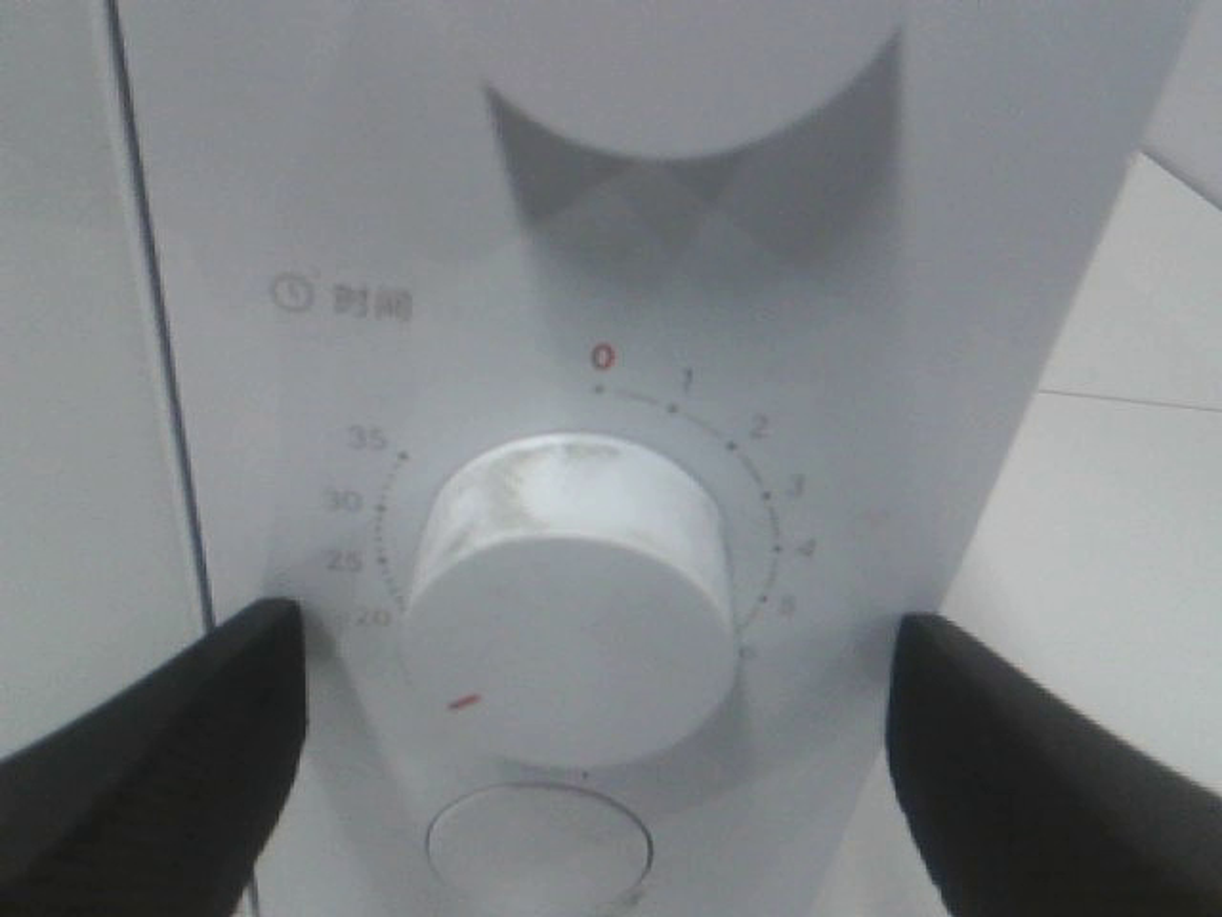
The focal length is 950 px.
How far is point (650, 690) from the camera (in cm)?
10.5
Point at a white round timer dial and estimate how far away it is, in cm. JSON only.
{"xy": [569, 614], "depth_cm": 9.8}
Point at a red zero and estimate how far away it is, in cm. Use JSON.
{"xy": [602, 356], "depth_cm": 9.9}
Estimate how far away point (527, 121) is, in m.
0.086
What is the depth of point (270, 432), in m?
0.104
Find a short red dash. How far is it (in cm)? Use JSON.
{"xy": [459, 702], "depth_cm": 10.5}
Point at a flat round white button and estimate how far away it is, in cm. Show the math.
Position in the image: (537, 841)
Edge pixels: (428, 850), (650, 850)
Size in the image = 650 - 428 = 222 px
Actual size ≈ 3.4 cm
Depth = focal length · actual size / size in the image = 950 · 3.4 / 222 = 14.5 cm
